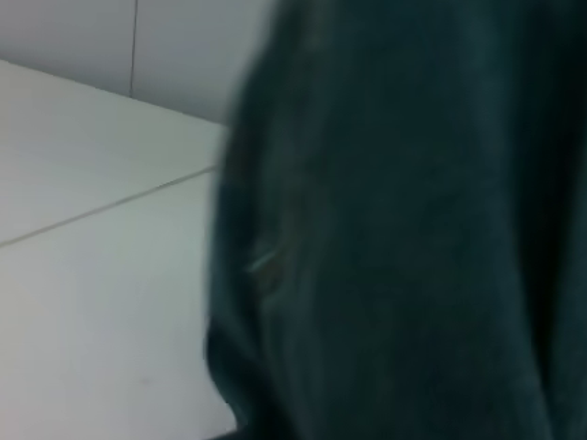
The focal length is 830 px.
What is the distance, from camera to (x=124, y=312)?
16.55 inches

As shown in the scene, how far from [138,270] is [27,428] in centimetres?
15.5

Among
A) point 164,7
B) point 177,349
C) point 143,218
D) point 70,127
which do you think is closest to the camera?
point 177,349

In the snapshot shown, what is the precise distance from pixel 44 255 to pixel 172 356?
0.126 meters

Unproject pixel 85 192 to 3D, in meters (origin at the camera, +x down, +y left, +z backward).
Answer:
(-0.019, 0.144, -0.569)

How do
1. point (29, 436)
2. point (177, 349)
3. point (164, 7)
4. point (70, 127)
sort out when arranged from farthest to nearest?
1. point (164, 7)
2. point (70, 127)
3. point (177, 349)
4. point (29, 436)

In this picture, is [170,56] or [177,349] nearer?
[177,349]

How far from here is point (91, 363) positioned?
1.223 feet

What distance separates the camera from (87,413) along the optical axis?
0.338 meters

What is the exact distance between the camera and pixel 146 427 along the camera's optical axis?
33.5 cm

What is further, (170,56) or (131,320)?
(170,56)

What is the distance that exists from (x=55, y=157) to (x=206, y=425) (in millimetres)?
350

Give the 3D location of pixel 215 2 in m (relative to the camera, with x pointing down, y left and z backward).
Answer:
(-0.211, 0.075, -0.799)

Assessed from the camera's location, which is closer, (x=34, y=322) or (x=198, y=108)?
(x=34, y=322)

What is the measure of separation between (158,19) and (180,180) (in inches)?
10.84

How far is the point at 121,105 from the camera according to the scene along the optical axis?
2.634 ft

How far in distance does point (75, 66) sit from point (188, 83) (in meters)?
0.142

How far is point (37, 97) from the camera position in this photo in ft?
2.582

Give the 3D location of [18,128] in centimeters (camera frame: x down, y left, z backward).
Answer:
(-7.6, 22.9, -68.5)

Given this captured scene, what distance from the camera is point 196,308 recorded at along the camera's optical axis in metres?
0.435

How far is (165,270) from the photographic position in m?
0.474

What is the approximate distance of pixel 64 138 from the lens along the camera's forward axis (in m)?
0.679

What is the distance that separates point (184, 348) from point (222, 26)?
1.570 feet
